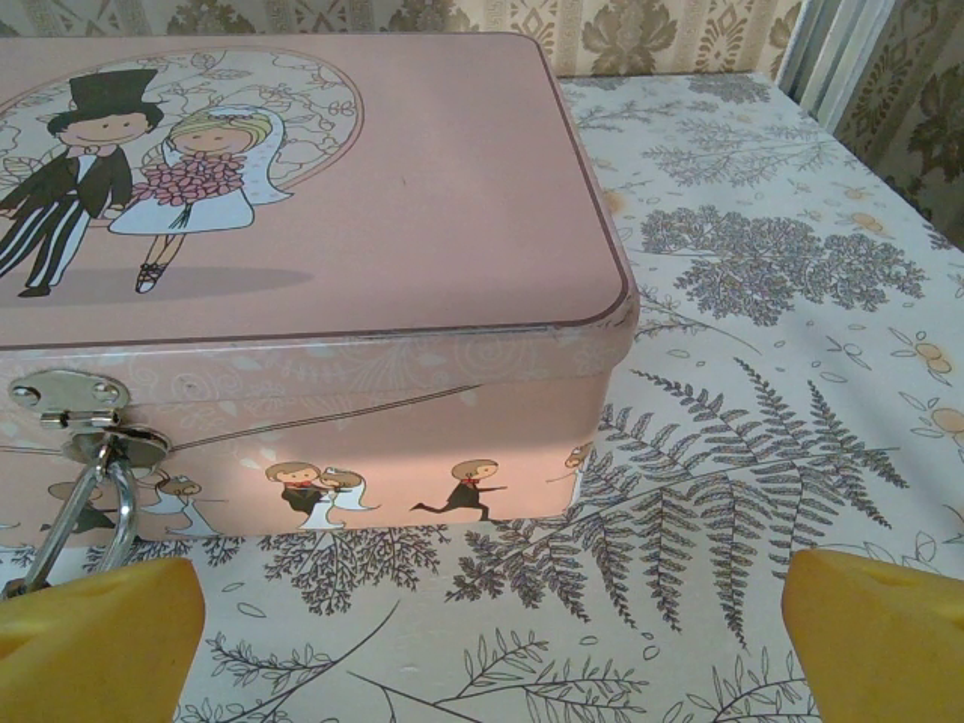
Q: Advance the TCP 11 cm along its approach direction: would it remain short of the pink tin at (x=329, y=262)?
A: Nope
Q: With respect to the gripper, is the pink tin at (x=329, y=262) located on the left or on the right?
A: Left
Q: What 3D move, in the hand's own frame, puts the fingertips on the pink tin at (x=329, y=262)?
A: Left: 3.7 cm / up: 3.5 cm / forward: 6.4 cm
